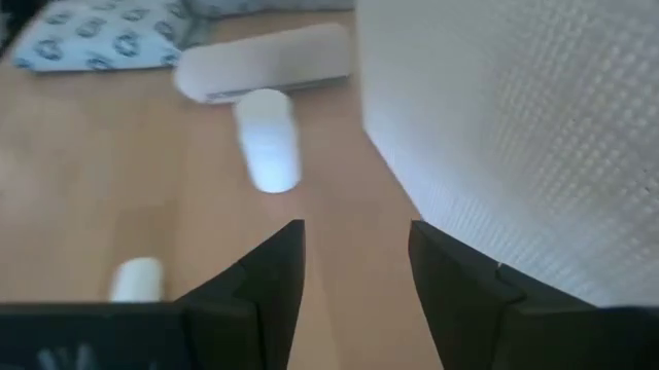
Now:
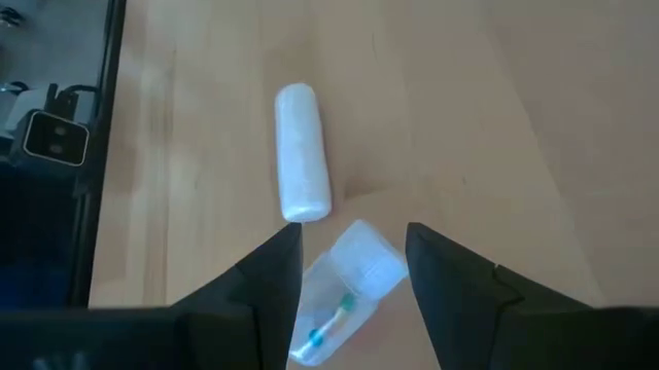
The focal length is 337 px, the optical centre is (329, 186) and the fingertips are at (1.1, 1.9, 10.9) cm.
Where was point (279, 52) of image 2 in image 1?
[137, 218]
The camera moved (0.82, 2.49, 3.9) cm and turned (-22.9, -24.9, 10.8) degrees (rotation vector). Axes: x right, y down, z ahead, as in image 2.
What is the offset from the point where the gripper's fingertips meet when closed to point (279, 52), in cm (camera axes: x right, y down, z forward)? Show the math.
Same point in image 1: (137, 218)
Lens distortion: small
Without the rotation = (137, 218) rotated by (22.9, 24.9, -10.8) degrees = (295, 103)
Disparity in y = 103 - 52 = 51 px
Pixels from centre = 103 - 186 = -83 px
Depth = (focal length * move down - pixels from centre * move ahead) / disparity = (337 * 2.49 - (-83) * 3.9) / 51 = (839.13 - (-323.7)) / 51 = 1162.83 / 51 = 22.8 cm
Right of the camera = (x - centre x) * depth / focal length = (279 - 329) * 22.8 / 337 = -3.4 cm
Down from the camera = (y - centre y) * depth / focal length = (52 - 186) * 22.8 / 337 = -9.1 cm
Offset = (right, down, depth) - fingertips = (-3.4, -9.1, 22.8) - (1.1, 1.9, 10.9) = (-4.5, -11.0, 11.9) cm
Between the fingers? no
